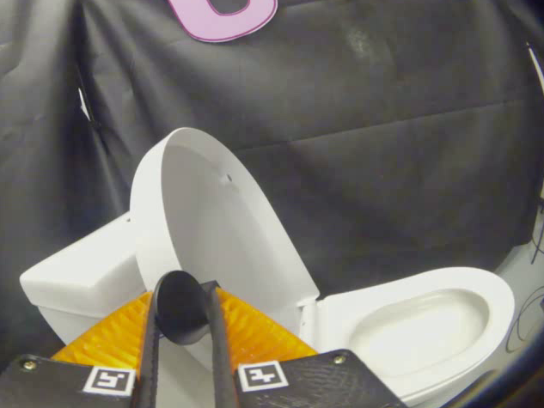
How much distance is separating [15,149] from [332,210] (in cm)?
73.5

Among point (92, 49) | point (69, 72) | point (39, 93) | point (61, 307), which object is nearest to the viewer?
point (61, 307)

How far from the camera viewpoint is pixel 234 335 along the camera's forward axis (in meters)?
0.10

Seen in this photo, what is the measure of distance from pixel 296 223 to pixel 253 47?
0.52 metres

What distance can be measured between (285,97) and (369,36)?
29.8 cm

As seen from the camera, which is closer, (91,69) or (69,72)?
(69,72)

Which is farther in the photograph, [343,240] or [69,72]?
[343,240]

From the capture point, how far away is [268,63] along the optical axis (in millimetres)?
606

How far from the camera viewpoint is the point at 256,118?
65.5cm

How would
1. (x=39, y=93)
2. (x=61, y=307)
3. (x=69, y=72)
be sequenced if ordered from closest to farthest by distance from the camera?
1. (x=61, y=307)
2. (x=39, y=93)
3. (x=69, y=72)

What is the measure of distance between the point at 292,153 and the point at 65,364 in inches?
26.01

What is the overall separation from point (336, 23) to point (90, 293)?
752 mm

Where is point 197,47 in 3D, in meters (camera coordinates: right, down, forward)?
(-0.162, -0.459, 0.599)

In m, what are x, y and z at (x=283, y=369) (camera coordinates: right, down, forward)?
(0.008, 0.057, 0.072)

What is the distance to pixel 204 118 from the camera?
66.7 cm

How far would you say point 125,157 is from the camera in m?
0.57

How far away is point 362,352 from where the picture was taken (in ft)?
1.27

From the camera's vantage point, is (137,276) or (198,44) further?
(198,44)

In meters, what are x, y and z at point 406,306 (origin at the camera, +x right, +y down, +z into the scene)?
(0.258, 0.205, 0.435)

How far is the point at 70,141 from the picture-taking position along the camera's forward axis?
46.5 centimetres

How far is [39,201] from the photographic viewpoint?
400mm

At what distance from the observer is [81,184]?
0.49 m

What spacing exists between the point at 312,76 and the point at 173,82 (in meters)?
0.36
